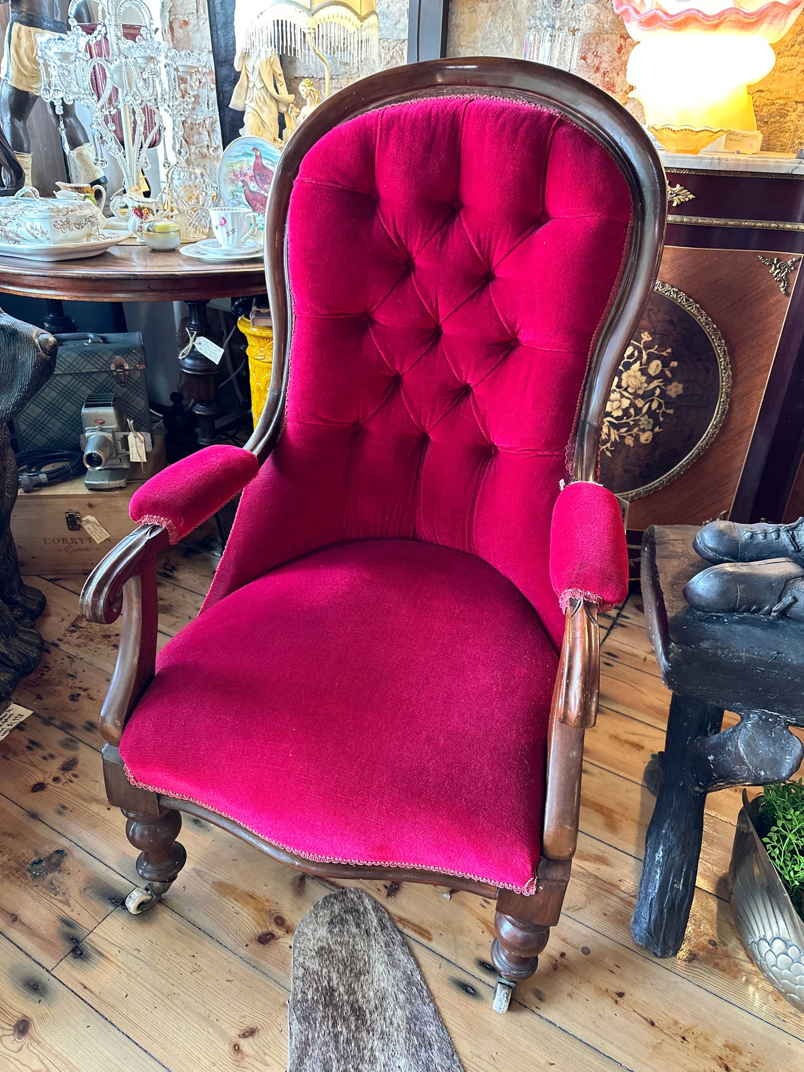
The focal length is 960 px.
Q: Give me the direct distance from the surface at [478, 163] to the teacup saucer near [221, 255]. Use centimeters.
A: 66.0
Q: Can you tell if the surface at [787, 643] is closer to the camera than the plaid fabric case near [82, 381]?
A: Yes.
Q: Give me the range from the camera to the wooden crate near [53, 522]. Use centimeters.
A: 211.4
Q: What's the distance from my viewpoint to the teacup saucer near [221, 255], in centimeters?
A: 185.2
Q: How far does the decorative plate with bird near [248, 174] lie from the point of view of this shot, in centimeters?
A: 201.3
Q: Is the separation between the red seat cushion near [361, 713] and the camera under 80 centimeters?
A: No.
